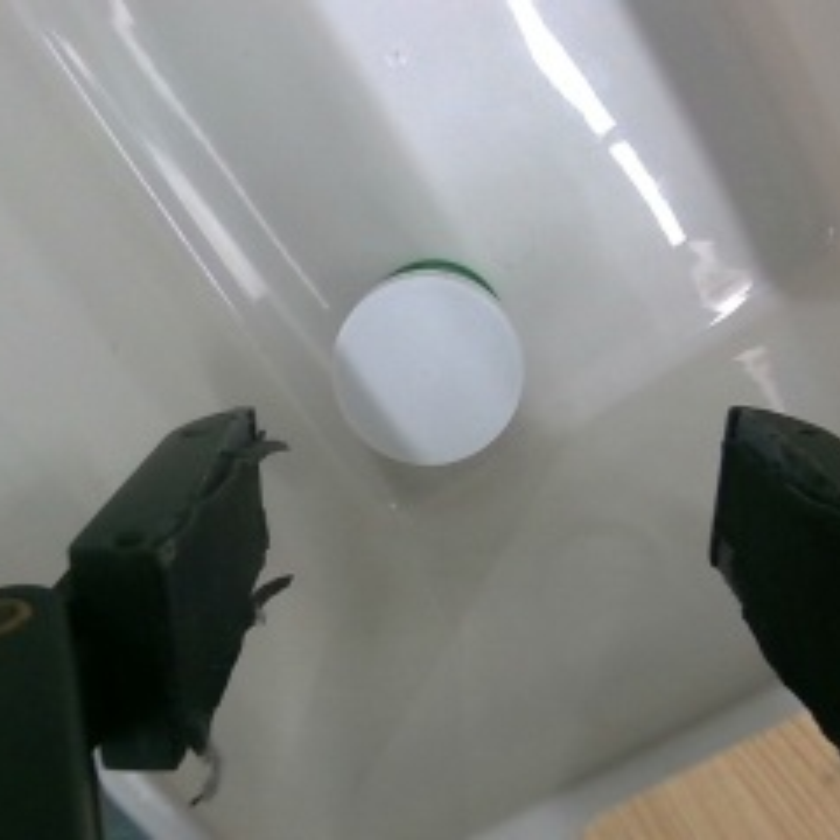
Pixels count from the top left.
In the real world, how wide is the small white cap? Measure in cm. -> 4.1 centimetres wide.
